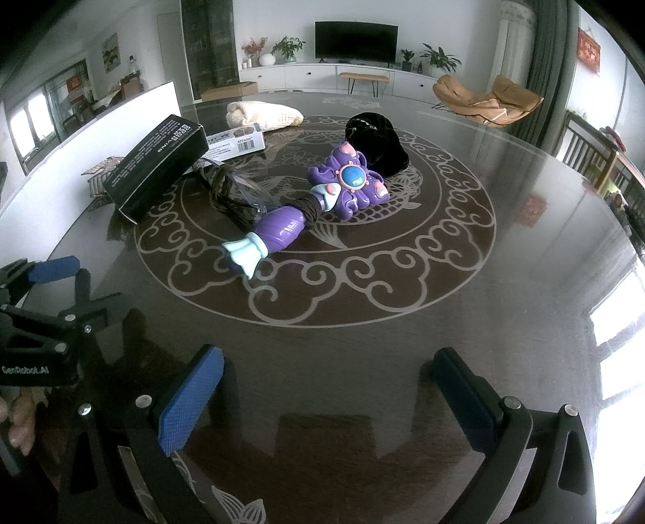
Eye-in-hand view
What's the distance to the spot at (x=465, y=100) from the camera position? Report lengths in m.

around 1.232 m

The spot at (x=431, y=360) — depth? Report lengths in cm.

around 11.5 cm

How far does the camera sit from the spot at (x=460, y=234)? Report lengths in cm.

around 17.1 cm

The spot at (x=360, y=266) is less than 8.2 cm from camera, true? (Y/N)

N

